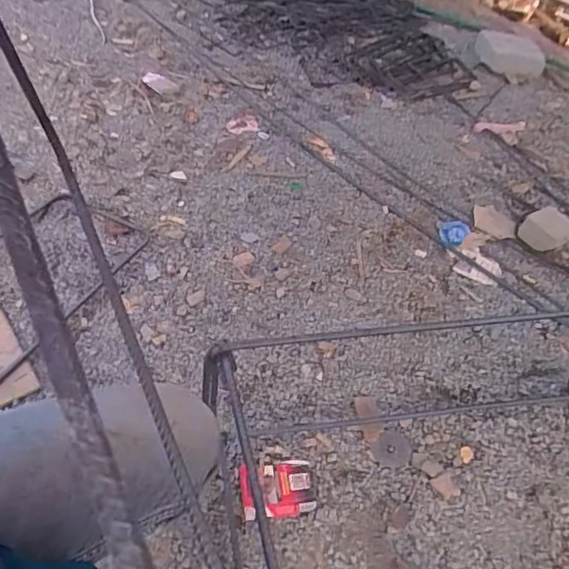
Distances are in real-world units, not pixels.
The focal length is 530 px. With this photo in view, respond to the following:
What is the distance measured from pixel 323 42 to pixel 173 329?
1377 mm

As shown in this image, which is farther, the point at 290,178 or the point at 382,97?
the point at 382,97

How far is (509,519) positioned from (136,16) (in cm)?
166.6

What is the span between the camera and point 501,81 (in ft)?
6.551

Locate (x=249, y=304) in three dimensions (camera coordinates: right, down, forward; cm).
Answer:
(-7.0, 4.0, 105.2)

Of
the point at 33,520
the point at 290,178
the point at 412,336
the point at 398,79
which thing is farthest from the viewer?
the point at 398,79

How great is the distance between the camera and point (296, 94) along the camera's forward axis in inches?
64.14

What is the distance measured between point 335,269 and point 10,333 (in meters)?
0.642

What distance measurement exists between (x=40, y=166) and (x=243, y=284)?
567mm

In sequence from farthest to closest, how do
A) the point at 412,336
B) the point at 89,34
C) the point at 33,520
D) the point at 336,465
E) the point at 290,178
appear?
the point at 89,34
the point at 290,178
the point at 412,336
the point at 336,465
the point at 33,520

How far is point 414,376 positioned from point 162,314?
0.492m

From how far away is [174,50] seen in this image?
5.289ft

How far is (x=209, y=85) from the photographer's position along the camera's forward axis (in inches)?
60.93

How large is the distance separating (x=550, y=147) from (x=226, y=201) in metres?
1.065

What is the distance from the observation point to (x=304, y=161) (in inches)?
54.74

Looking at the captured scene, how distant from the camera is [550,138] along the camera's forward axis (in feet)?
5.531

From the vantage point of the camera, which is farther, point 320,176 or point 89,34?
point 89,34

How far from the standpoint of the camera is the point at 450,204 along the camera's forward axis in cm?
136.7

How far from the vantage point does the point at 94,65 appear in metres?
1.540

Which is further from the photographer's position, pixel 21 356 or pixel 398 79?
pixel 398 79

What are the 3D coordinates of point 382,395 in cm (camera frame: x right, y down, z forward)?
(17.7, 19.9, 94.8)

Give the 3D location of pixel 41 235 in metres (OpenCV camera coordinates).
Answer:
(-0.499, -0.100, 1.086)

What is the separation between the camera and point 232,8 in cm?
188.8
